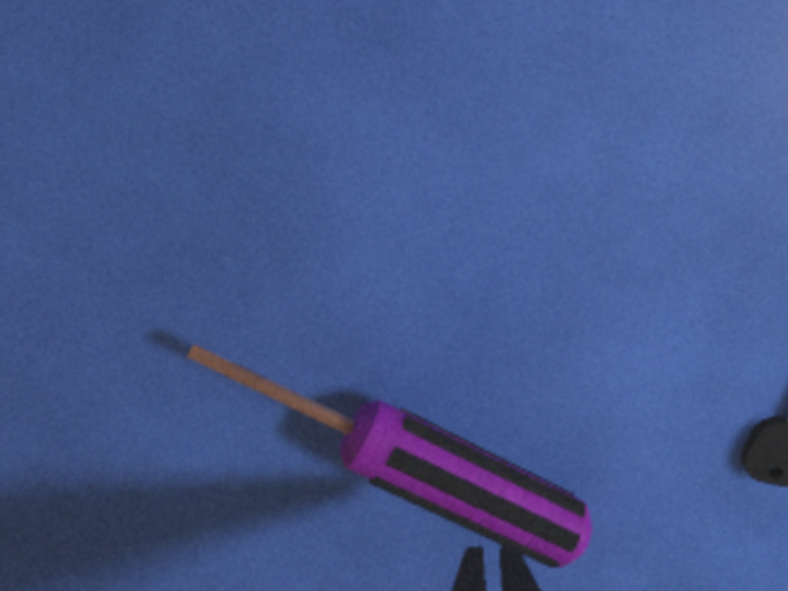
1. You're trying to reach the screwdriver @ (x=443, y=472). Move left or right?
Left
2. Sideways and up-down adjustment to point the claw at pixel (x=391, y=371)?
25 mm to the left, 29 mm up
3. Estimate how much forward motion is left before the fingertips draw even with the screwdriver @ (x=443, y=472).
About 16 mm
4. To center pixel (x=102, y=272) on the gripper's axis, what sideways and vertical motion is required?
94 mm to the left, 58 mm up
5. vertical distance from gripper axis to the screwdriver @ (x=443, y=472) (gripper frame)?
11 mm up
6. Would pixel (x=102, y=272) remain out ahead of the end effector after it moves 80 mm forward? Yes or no?
No
